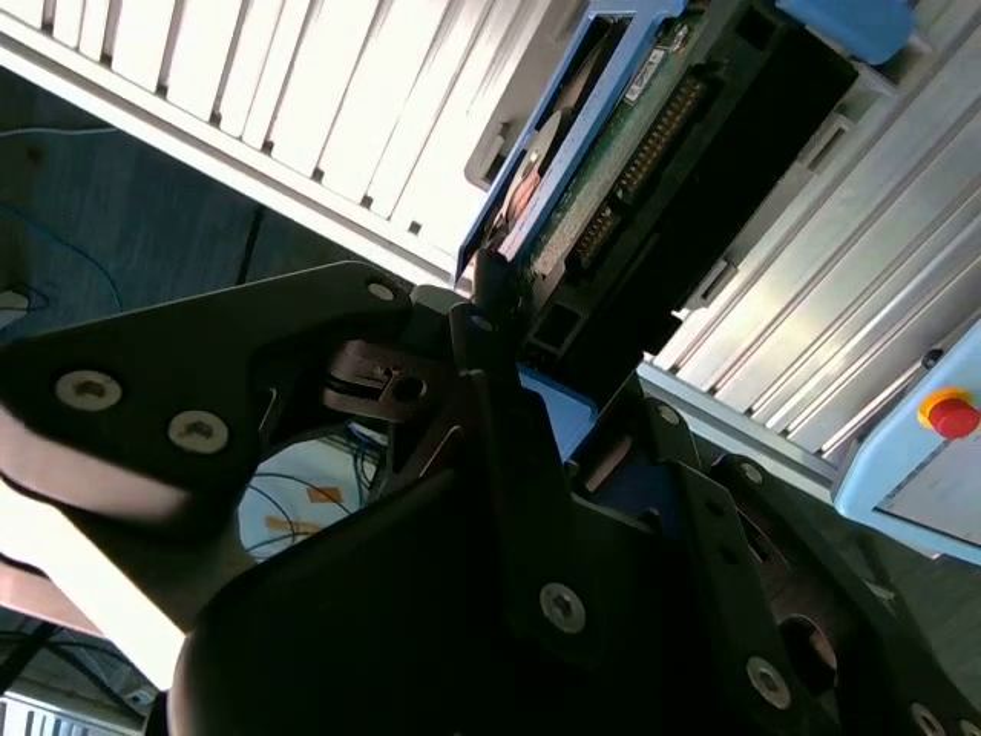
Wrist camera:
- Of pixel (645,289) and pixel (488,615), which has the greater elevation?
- pixel (488,615)
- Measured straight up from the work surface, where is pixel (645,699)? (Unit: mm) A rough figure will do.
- about 395 mm
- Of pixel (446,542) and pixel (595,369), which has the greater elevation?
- pixel (446,542)
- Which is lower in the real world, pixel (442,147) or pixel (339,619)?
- pixel (442,147)
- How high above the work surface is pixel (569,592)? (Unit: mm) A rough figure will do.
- about 388 mm
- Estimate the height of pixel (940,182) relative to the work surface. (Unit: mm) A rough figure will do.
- about 0 mm
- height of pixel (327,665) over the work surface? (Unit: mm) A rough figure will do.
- about 403 mm
